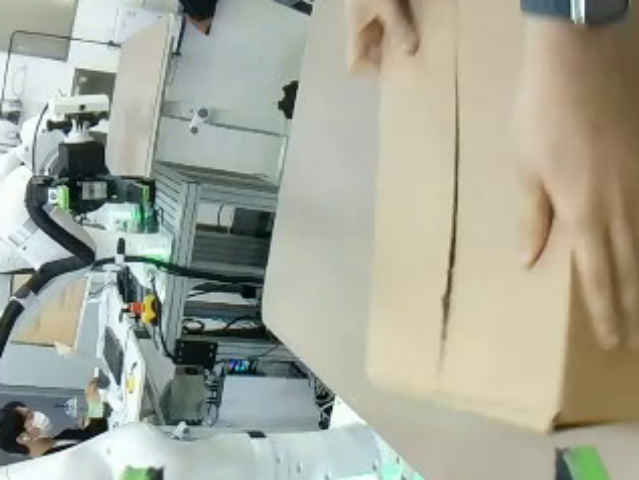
* **the spot at column 490, row 188-the spot at column 307, row 73 closer to camera:** spot at column 490, row 188
* **depth of the spot at column 273, row 311 (feet):** 3.7
* **the spot at column 248, row 275 camera depth (feet):** 7.9
* **front-most of the spot at column 111, row 349, the spot at column 224, row 341:** spot at column 224, row 341
* **the spot at column 178, row 255 depth estimate (feet):** 7.4
